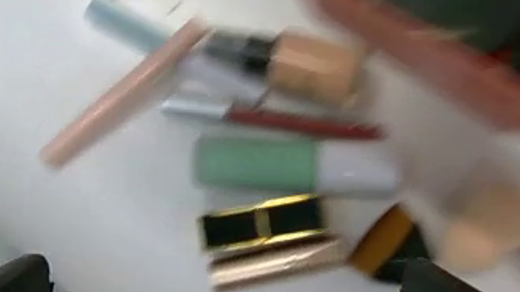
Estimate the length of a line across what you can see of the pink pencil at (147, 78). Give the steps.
Actual span ≈ 13.2 cm
Opposite edges: (48, 164), (205, 28)
Span in the image = √((205 − 48)² + (164 − 28)²) = 208 px
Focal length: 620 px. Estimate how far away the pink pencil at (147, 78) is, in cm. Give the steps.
Distance = focal length × actual span / span in the image = 620 × 13.2 / 208 = 39.3 cm
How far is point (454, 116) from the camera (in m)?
0.372
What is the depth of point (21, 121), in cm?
40.2
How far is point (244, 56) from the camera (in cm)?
36.6
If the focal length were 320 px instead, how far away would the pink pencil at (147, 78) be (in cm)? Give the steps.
Distance = focal length × actual span / span in the image = 320 × 13.2 / 208 = 20.3 cm
